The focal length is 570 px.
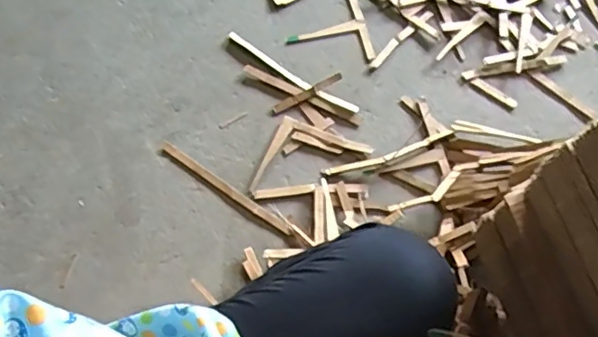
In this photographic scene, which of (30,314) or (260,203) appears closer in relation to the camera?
(30,314)

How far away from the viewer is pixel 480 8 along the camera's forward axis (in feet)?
3.265

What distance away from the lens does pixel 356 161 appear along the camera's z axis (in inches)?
35.34

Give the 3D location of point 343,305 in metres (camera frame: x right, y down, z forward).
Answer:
(0.036, 0.112, 0.464)

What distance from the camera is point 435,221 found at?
0.861 meters

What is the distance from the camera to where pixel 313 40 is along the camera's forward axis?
38.62 inches

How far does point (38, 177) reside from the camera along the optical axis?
89.0 centimetres

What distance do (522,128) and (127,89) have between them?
2.176ft

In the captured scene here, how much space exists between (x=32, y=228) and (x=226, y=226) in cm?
29.1

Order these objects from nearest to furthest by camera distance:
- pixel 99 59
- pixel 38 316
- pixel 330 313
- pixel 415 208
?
1. pixel 38 316
2. pixel 330 313
3. pixel 415 208
4. pixel 99 59

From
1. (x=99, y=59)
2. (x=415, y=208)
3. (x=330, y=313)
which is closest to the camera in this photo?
(x=330, y=313)

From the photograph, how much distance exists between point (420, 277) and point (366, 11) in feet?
2.064

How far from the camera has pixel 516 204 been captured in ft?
1.874

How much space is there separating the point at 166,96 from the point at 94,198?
0.652ft

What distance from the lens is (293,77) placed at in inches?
37.50

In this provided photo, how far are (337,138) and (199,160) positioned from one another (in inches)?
8.82

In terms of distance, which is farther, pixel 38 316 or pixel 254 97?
pixel 254 97

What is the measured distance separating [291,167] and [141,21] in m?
0.369

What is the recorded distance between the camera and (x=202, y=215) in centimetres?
87.6

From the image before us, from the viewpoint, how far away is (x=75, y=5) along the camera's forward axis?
108.5cm

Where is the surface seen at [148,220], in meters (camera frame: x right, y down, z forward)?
(-0.230, 0.079, 0.867)

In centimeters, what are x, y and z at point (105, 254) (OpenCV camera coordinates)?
(-28.7, 12.8, 84.3)
